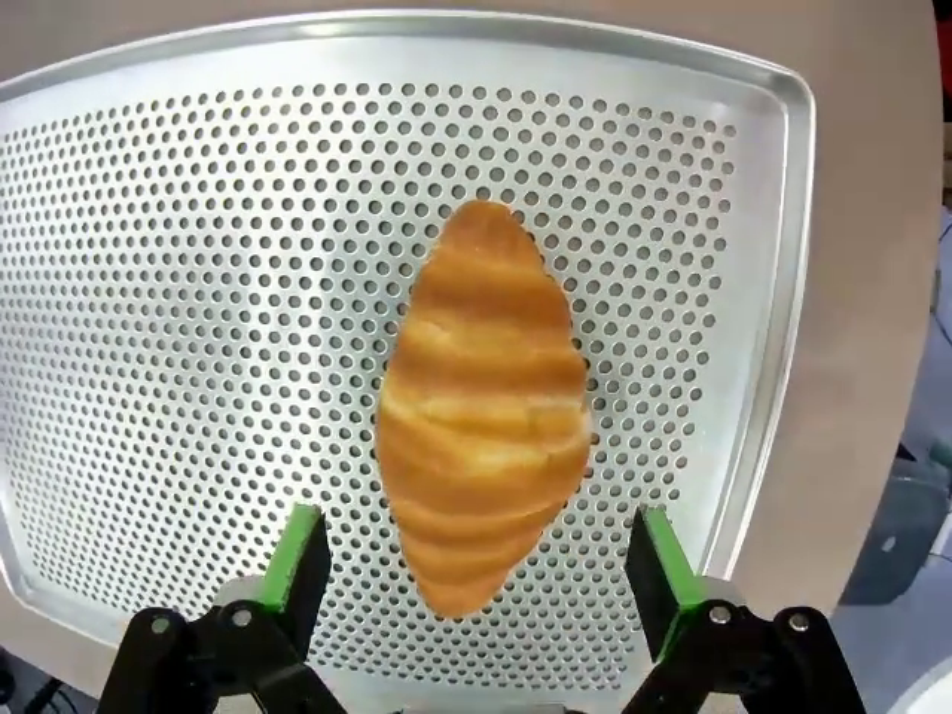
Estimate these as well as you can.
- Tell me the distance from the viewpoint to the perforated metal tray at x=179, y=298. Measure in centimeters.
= 19.0
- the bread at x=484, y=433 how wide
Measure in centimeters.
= 6.4
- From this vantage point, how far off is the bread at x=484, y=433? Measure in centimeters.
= 14.9
